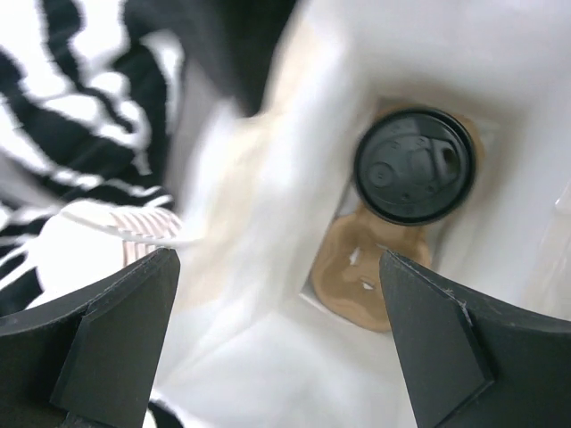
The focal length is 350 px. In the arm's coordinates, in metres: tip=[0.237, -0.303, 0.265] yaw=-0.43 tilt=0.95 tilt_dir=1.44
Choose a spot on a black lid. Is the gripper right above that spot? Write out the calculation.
Black lid: at (415, 160)
Where the gripper would land: (362, 235)
Error right in the image ≈ 0.052 m
Error up in the image ≈ 0.061 m
Image right, in the arm's axes = (cos(yaw), sin(yaw)) = (cos(-0.43), sin(-0.43)) = (0.909, -0.417)
Image up, in the arm's axes = (-sin(yaw), cos(yaw)) = (0.417, 0.909)
Move = error right · image right + error up · image up = 0.052 · (0.909, -0.417) + 0.061 · (0.417, 0.909) = (0.073, 0.034) m
New position = tip + move = (0.237, -0.303) + (0.073, 0.034) = (0.310, -0.269) m
Distance to move = √(0.073² + 0.034²) = 0.081 m
Lined up (within 0.02 m)? 0.081 ≥ 0.02, so no
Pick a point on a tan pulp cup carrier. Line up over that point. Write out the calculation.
Tan pulp cup carrier: at (345, 281)
Where the gripper would land: (362, 235)
Error right in the image ≈ -0.017 m
Error up in the image ≈ -0.047 m
Image right, in the arm's axes = (cos(yaw), sin(yaw)) = (cos(-0.43), sin(-0.43)) = (0.909, -0.417)
Image up, in the arm's axes = (-sin(yaw), cos(yaw)) = (0.417, 0.909)
Move = error right · image right + error up · image up = -0.017 · (0.909, -0.417) + (-0.047) · (0.417, 0.909) = (-0.035, -0.036) m
New position = tip + move = (0.237, -0.303) + (-0.035, -0.036) = (0.202, -0.339) m
Distance to move = √((-0.035)² + (-0.036)²) = 0.050 m
Lined up to begin with (within 0.02 m)? 0.050 ≥ 0.02, so no
